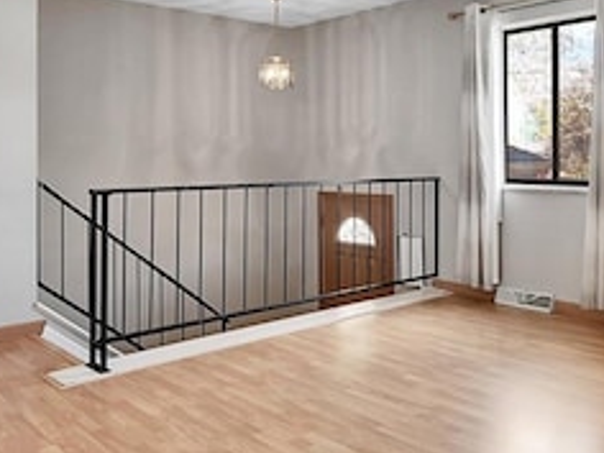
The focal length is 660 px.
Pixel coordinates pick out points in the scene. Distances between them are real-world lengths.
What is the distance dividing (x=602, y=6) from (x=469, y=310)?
2.49 meters

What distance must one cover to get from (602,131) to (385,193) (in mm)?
2433

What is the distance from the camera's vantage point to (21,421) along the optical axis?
3.31 m

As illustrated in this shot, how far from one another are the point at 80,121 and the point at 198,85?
1304 millimetres

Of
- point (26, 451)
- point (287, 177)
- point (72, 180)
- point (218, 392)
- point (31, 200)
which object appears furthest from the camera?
point (287, 177)

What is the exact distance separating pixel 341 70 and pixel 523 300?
314 centimetres

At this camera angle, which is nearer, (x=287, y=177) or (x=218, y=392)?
(x=218, y=392)

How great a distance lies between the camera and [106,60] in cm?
638

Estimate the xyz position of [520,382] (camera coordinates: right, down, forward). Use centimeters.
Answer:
(119, 81, 354)

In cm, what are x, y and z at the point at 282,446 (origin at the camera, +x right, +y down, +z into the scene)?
(-6, 89, 290)

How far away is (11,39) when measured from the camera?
4.52 meters

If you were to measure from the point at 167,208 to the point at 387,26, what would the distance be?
2.95 meters

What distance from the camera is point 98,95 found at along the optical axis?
6.37 m

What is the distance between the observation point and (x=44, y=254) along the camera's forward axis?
6.15 meters

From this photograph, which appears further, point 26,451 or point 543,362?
point 543,362

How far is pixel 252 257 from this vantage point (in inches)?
310

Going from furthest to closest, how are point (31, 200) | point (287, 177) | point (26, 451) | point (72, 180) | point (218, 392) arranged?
1. point (287, 177)
2. point (72, 180)
3. point (31, 200)
4. point (218, 392)
5. point (26, 451)

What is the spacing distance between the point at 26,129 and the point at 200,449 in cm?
275

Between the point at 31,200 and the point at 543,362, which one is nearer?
the point at 543,362

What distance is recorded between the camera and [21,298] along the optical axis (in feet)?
15.5

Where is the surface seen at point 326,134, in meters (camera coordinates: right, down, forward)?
(0.30, -1.04, 7.18)

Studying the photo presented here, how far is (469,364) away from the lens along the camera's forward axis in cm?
388

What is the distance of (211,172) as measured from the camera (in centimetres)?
724
